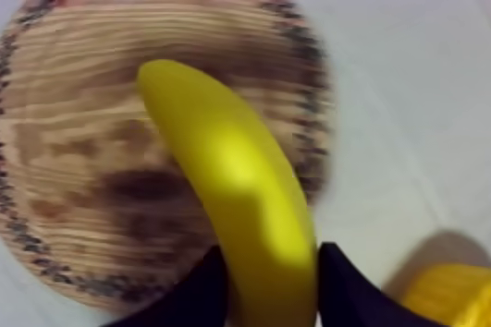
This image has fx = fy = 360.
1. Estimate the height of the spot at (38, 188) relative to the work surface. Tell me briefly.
Relative to the work surface, the height of the spot at (38, 188) is 0 millimeters.
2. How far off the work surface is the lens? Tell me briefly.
The camera is 276 millimeters above the work surface.
